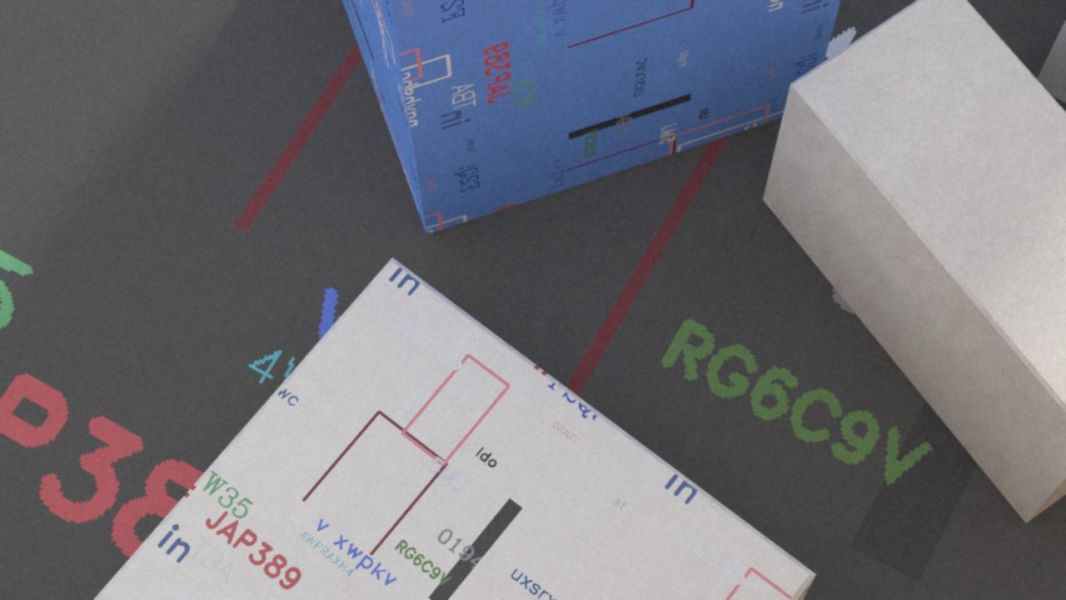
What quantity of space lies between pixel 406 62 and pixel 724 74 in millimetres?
65

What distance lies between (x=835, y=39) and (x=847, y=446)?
0.077m

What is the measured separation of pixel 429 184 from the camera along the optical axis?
342mm

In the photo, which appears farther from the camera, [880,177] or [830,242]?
[830,242]

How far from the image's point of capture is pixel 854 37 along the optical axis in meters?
0.374

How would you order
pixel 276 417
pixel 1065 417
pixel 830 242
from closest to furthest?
1. pixel 1065 417
2. pixel 276 417
3. pixel 830 242

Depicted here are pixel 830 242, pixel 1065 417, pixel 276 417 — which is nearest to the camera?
pixel 1065 417

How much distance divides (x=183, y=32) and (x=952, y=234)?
0.148 meters

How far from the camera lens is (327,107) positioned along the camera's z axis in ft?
1.214

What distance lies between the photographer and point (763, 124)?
1.207 feet

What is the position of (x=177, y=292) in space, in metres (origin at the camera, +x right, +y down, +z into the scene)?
(-0.062, -0.001, 0.358)

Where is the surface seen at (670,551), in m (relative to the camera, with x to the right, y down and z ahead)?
(0.021, 0.038, 0.314)

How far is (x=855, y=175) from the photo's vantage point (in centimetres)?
31.8

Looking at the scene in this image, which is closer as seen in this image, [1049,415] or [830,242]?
[1049,415]

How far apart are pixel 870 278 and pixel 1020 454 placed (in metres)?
0.037

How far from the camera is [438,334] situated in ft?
1.073

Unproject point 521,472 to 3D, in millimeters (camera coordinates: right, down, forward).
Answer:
(-2, 27, 319)

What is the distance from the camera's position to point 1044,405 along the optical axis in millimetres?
306

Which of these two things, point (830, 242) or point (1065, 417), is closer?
point (1065, 417)

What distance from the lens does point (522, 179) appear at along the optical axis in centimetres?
35.3

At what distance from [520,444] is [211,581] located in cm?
5.1

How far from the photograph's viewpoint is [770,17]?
1.075ft

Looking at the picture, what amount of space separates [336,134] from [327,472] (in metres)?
0.075
